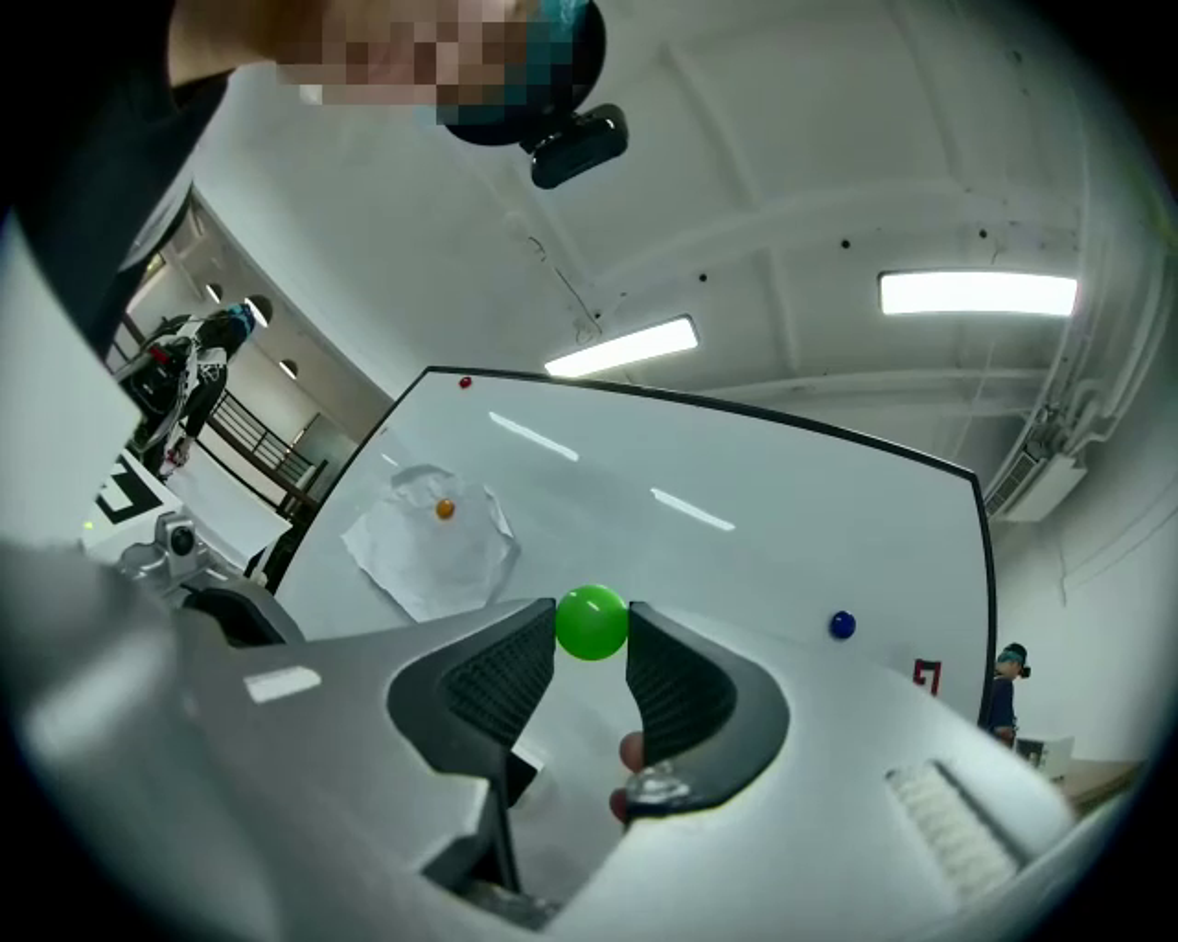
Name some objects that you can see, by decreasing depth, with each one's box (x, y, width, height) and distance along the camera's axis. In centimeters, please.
- ceiling light: [547, 316, 151, 61], 146.6 cm
- white paper sheet: [342, 465, 175, 157], 36.3 cm
- whiteboard: [278, 368, 716, 353], 36.0 cm

